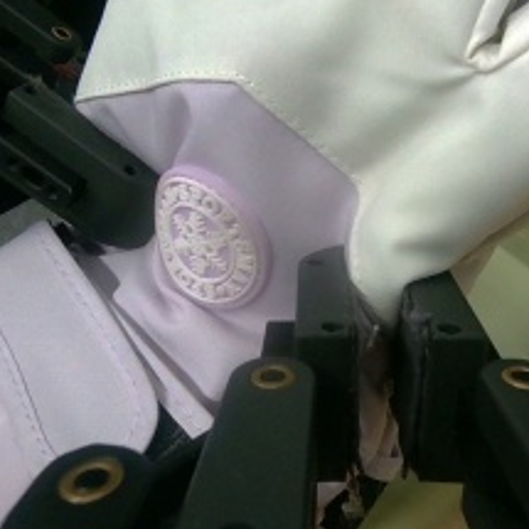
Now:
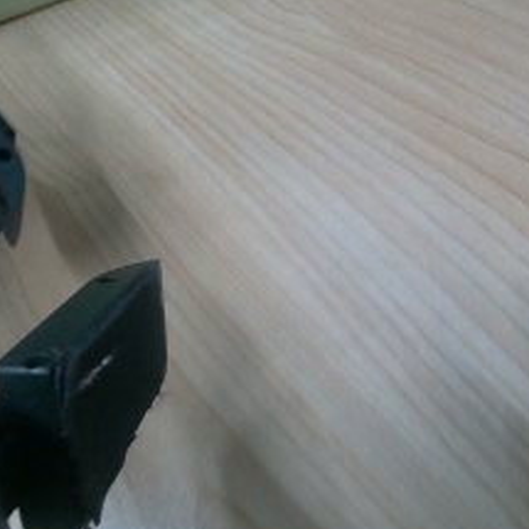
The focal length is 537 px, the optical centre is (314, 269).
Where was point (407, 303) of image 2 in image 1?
out of view
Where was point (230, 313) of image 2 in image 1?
out of view
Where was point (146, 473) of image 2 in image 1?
out of view
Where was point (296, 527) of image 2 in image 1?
out of view
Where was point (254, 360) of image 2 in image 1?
out of view
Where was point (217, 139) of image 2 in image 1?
out of view
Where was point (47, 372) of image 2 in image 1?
on the gripper
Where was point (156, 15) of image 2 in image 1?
out of view
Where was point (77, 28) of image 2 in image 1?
out of view
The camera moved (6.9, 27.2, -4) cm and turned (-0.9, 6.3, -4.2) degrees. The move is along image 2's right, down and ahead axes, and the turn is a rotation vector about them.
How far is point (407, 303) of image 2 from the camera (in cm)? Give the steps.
Match in image 1: out of view, so can't triangulate
Depth by eye ≈ 13.5 cm
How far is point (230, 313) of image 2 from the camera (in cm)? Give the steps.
Match in image 1: out of view, so can't triangulate
Depth by eye ≈ 13.8 cm
